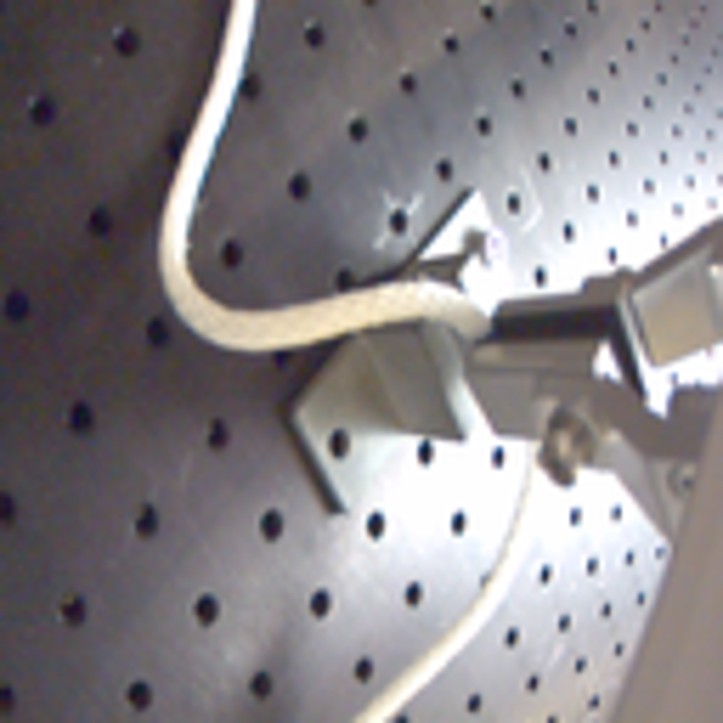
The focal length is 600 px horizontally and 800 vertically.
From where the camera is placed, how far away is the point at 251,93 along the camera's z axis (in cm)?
15.5

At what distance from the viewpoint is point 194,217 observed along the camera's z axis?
141mm

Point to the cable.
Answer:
(177, 228)

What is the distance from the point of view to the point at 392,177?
17.6 centimetres

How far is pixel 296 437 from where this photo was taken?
0.520ft

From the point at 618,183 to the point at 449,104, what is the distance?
110mm

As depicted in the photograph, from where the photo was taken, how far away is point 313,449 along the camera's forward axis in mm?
159

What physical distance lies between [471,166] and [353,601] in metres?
0.11

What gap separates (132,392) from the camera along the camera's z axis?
133 millimetres

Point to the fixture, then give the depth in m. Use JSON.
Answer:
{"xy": [381, 409], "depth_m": 0.171}

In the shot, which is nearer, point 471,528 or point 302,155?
point 302,155

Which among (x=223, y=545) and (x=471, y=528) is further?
(x=471, y=528)

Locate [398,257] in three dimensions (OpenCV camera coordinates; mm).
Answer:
(9, -25, 178)

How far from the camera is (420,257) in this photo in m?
0.18

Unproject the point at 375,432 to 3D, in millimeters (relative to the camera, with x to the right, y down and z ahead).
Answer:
(2, 14, 170)

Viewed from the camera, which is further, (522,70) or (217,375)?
(522,70)

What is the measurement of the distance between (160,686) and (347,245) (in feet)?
0.34

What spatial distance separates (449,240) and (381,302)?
0.07m

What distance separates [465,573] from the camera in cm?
19.8
